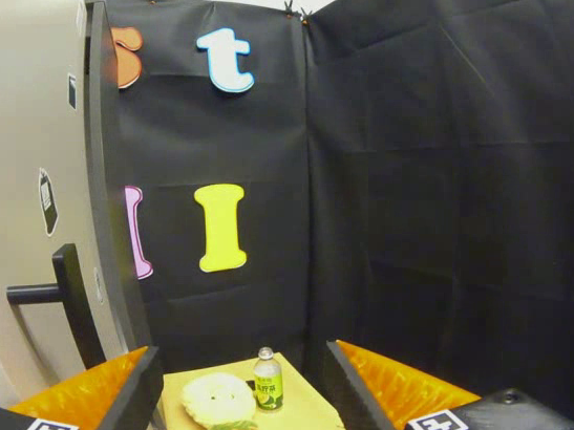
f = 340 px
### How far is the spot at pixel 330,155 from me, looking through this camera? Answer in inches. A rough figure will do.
43 inches.

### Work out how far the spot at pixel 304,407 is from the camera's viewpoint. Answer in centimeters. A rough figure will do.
65 centimeters.

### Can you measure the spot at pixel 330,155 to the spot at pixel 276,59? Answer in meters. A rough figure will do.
0.42 meters.

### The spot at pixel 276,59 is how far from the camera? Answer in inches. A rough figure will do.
42 inches.

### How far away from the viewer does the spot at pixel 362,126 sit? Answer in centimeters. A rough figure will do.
96 centimeters.

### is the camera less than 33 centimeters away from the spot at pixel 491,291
No.

